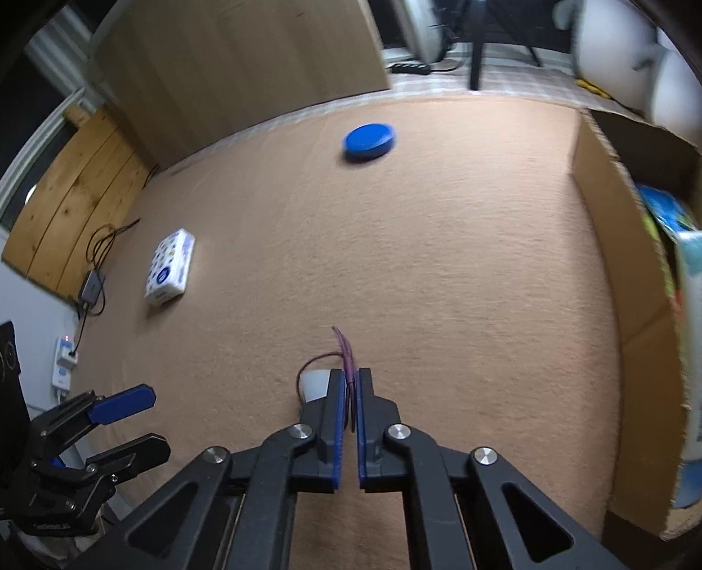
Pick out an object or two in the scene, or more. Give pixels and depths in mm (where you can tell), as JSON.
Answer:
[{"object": "white plug", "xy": [316, 384], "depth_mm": 141}, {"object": "power strip", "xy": [64, 361]}, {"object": "wooden board", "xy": [240, 69]}]

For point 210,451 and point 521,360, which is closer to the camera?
point 210,451

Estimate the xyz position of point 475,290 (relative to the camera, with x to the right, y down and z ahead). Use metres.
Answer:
(0.075, 0.002, 0.156)

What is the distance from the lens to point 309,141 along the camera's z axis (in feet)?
0.98

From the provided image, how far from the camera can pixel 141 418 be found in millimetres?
204

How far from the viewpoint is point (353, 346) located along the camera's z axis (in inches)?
6.56

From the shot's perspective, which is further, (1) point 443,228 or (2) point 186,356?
(2) point 186,356

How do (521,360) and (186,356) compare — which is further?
(186,356)

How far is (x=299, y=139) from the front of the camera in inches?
12.24

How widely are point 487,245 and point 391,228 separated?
69 millimetres

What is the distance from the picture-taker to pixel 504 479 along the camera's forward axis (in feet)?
0.17

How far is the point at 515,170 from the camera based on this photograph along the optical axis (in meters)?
0.18

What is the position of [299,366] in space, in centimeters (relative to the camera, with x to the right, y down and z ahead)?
(-3.4, 5.3, 17.3)

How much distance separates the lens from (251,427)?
6.44 inches

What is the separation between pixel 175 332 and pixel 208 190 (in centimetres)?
21.1

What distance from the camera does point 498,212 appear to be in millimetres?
173

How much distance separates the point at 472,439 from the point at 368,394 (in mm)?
73

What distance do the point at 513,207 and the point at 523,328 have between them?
0.09m
